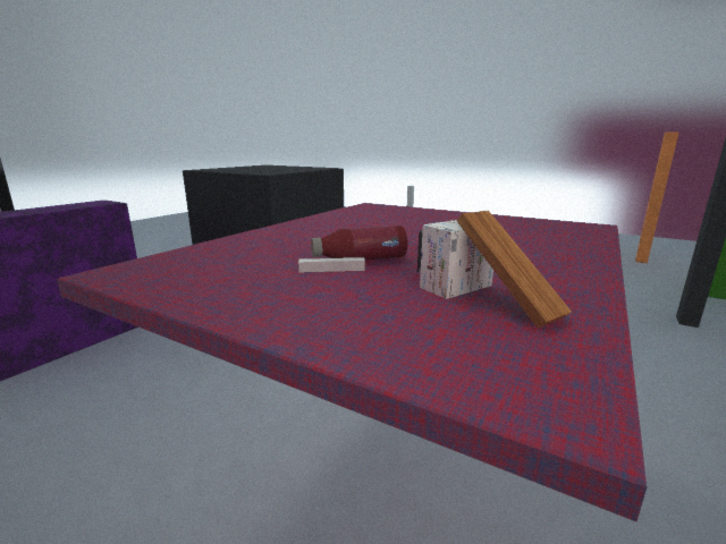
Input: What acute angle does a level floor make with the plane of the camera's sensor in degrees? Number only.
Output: 72
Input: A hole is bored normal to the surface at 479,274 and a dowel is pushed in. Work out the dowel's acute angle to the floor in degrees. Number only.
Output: 0
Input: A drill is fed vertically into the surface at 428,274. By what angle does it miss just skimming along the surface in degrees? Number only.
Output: 0
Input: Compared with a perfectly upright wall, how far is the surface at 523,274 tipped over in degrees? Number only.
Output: 53
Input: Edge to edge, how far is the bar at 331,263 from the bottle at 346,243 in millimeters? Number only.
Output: 11
